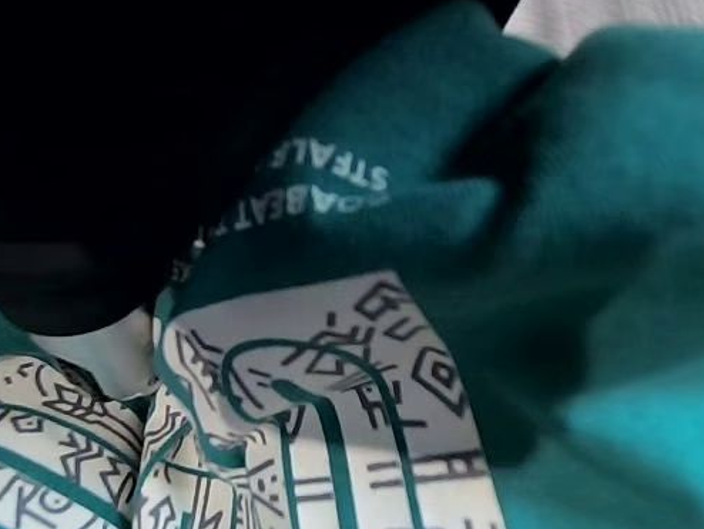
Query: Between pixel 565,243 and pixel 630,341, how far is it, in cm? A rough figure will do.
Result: approx 2 cm
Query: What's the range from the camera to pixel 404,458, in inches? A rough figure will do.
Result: The camera is 3 in from pixel 404,458.
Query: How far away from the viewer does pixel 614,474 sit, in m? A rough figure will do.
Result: Depth: 0.07 m.
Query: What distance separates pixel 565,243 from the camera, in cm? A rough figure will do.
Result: 8 cm or so.
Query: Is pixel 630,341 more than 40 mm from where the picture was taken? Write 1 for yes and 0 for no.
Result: 1
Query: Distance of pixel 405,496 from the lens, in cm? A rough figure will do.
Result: Looks like 7 cm.
